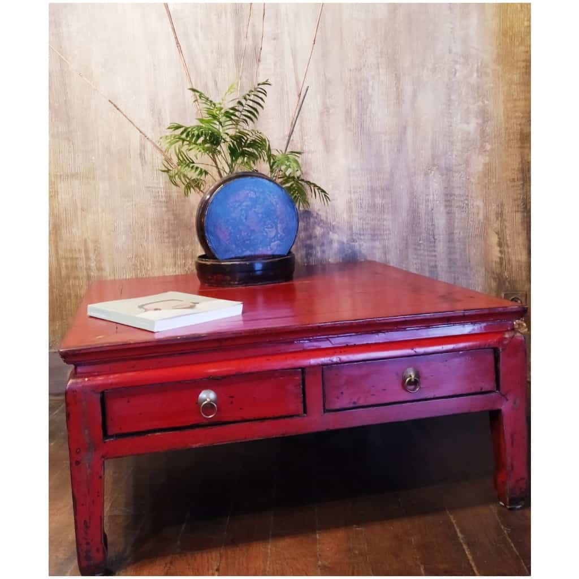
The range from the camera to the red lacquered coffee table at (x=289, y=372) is 180cm.
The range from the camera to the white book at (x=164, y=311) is 182cm.
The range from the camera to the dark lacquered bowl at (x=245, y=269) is 216cm.
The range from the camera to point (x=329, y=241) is 252cm.
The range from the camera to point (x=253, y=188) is 217cm.
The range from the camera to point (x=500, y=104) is 250cm.
